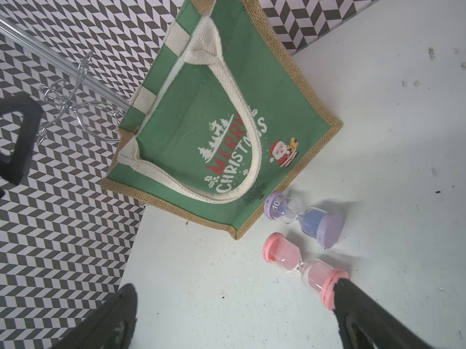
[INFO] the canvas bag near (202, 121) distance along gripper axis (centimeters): 15.9
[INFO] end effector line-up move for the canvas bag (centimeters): left by 2.5; up by 4.7
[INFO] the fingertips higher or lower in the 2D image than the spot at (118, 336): higher
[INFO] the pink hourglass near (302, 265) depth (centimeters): 25.9
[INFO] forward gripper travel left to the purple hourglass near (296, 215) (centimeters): 17.7
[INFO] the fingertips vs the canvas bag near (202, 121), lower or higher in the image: lower
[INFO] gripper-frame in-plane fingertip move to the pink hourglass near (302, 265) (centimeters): right by 10.4; down by 12.1
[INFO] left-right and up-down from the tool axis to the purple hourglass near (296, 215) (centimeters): right by 10.8; down by 8.4
